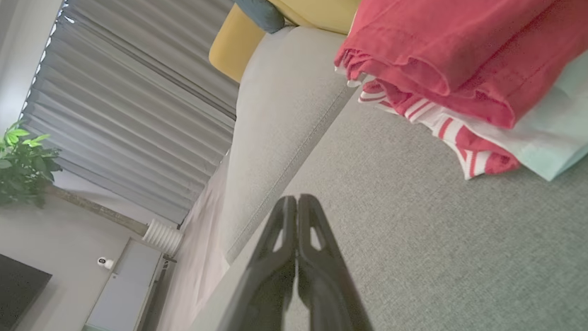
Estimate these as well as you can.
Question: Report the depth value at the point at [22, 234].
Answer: around 2.86 m

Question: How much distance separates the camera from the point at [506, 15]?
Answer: around 0.16 m

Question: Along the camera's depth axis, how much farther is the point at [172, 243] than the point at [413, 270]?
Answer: around 3.27 m

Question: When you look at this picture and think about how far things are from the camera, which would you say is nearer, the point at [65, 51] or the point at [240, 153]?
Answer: the point at [240, 153]

